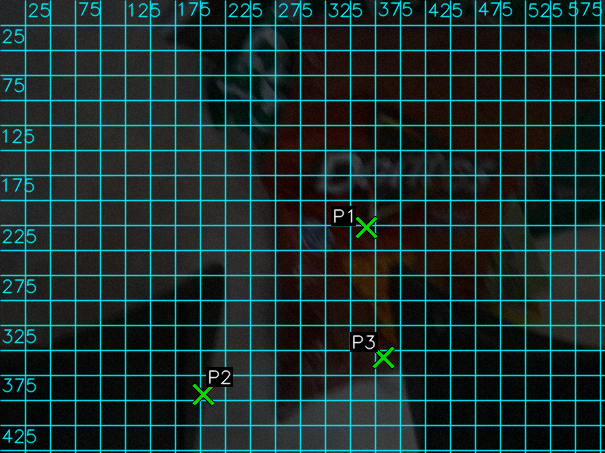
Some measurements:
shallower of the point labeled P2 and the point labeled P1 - The point labeled P2
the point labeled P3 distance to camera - 0.206 metres
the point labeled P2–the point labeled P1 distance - 0.135 metres
